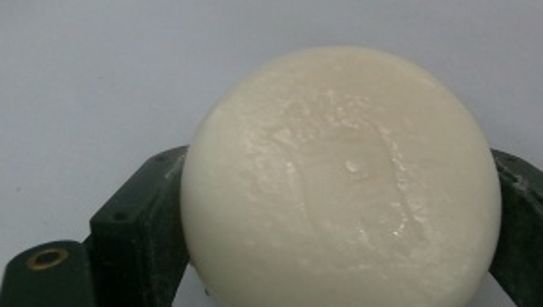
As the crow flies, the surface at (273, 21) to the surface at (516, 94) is 8 cm.
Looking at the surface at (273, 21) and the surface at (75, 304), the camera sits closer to the surface at (75, 304).
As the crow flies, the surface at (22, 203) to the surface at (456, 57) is 14 cm.
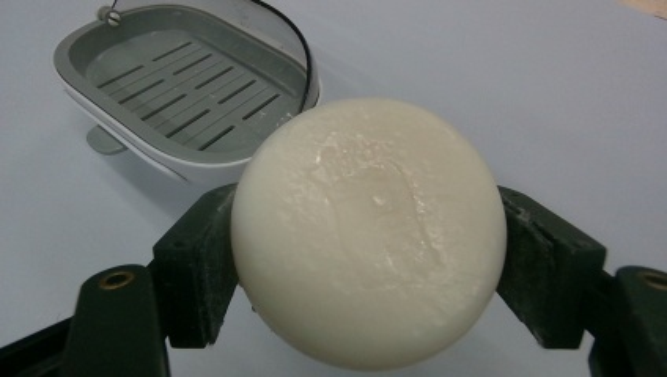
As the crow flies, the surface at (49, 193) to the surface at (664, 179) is 33 cm.
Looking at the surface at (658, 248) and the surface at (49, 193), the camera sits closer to the surface at (658, 248).
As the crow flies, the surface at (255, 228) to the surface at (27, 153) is 21 cm.
